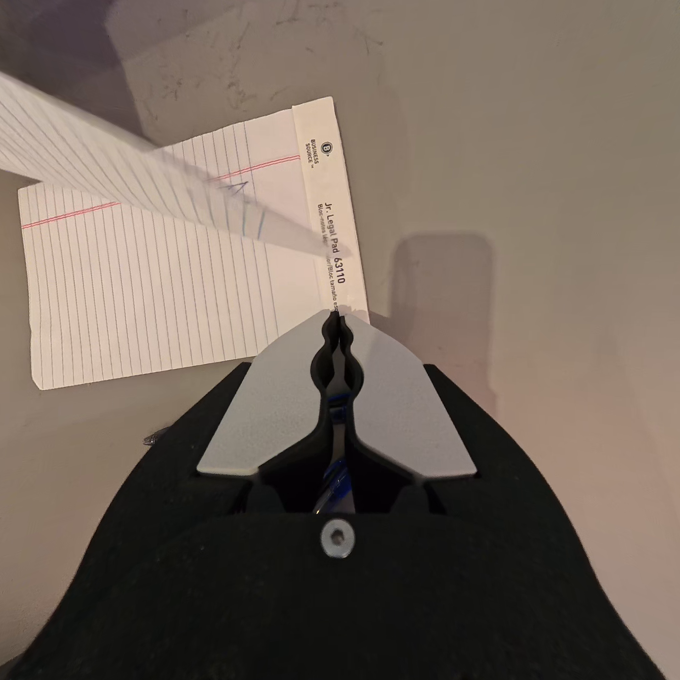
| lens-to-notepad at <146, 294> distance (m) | 0.166 |
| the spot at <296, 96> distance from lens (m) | 0.155 |
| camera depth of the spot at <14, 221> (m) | 0.182 |
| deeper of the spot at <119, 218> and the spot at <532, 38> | spot at <119, 218> |
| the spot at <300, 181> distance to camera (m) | 0.153 |
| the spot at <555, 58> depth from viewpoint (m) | 0.135 |
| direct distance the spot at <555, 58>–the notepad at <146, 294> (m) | 0.241 |
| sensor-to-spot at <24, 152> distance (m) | 0.125 |
